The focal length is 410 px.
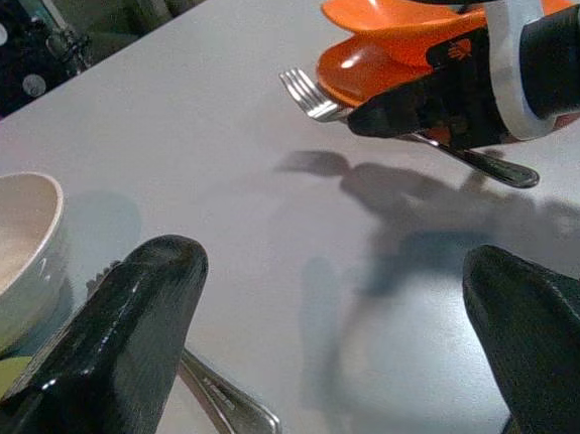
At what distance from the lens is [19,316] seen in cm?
21.9

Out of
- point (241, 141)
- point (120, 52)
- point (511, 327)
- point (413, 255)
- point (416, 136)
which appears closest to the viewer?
point (511, 327)

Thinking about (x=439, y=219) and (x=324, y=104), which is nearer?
(x=439, y=219)

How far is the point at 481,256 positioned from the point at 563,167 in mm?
192

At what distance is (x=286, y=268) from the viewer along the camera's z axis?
0.807 ft

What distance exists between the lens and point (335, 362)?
19.6cm

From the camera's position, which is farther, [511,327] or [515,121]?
[515,121]

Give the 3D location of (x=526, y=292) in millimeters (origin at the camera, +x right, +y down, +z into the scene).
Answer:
(44, 14, 76)

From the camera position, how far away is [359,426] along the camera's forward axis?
172mm

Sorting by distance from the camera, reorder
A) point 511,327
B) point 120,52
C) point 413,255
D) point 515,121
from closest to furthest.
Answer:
point 511,327 < point 515,121 < point 413,255 < point 120,52

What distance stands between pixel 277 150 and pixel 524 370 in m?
0.280

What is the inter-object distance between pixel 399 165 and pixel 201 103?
0.242 metres

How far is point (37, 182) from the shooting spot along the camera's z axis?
0.909 feet

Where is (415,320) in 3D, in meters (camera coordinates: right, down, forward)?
(0.061, 0.051, 0.200)

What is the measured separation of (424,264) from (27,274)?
207 mm

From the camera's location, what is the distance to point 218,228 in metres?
0.289

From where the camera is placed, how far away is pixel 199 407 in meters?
0.196

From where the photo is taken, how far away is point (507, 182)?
23.9 cm

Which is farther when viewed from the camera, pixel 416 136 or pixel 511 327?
pixel 416 136

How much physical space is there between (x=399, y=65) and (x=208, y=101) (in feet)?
0.646

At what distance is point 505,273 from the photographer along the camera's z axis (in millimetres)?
84

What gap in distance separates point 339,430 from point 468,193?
0.510 feet

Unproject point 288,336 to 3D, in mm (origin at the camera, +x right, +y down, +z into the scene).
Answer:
(0, 62, 212)
